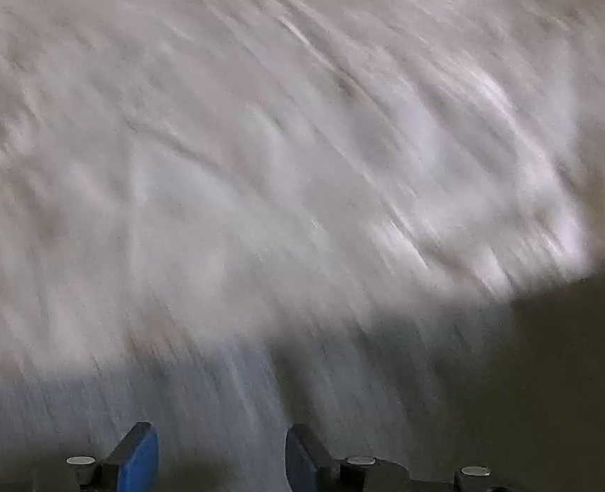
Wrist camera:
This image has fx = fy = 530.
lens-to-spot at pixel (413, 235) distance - 23.3cm
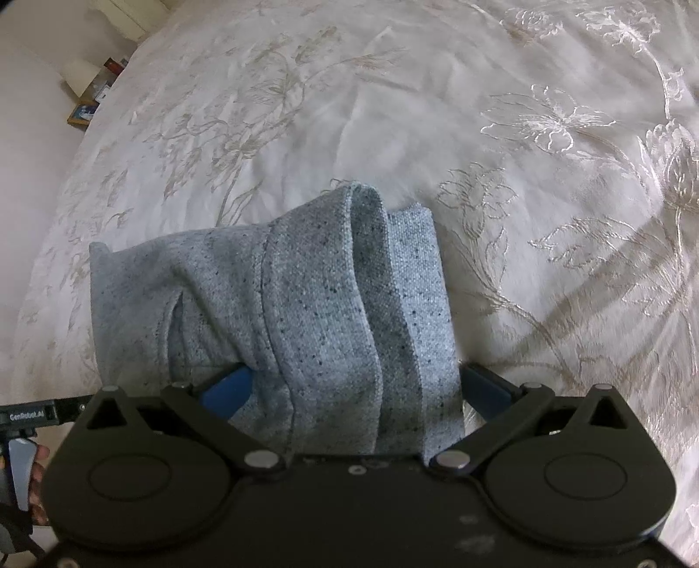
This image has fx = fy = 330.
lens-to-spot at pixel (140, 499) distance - 4.1cm
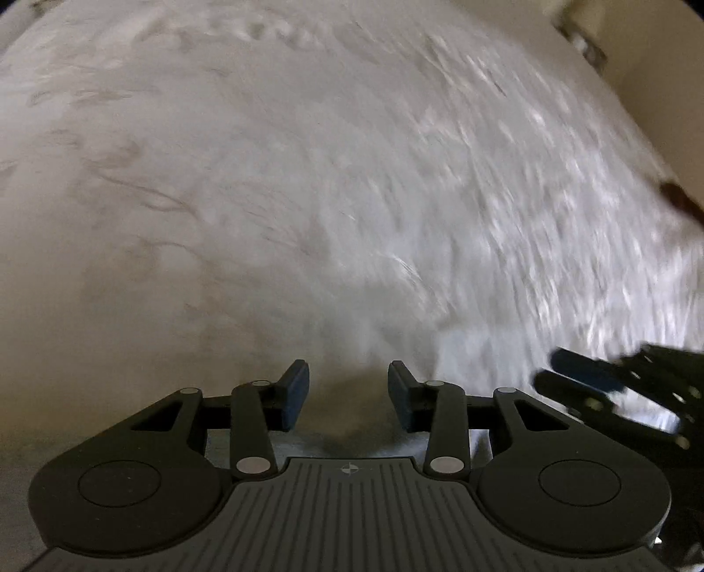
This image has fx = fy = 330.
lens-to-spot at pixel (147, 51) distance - 21.9cm
